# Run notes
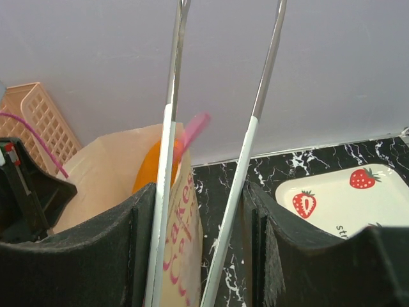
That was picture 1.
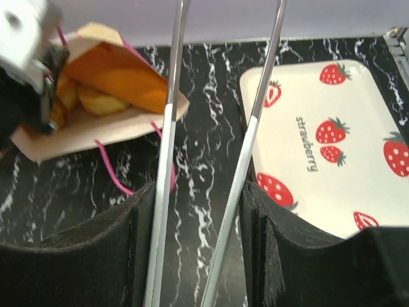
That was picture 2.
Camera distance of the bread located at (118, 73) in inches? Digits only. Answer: 14.4
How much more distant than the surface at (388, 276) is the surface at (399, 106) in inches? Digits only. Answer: 18.1
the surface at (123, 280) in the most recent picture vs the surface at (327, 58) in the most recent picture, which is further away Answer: surface at (327, 58) in the most recent picture
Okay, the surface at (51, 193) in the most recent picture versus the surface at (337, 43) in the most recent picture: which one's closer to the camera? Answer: surface at (51, 193) in the most recent picture
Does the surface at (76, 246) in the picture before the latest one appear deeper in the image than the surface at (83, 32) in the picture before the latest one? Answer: no
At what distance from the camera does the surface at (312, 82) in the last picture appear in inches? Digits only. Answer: 20.9
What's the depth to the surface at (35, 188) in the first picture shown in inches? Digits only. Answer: 10.8
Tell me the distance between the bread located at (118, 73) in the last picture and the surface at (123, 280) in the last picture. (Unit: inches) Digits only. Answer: 12.5
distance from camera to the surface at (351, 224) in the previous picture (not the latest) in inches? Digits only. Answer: 19.7
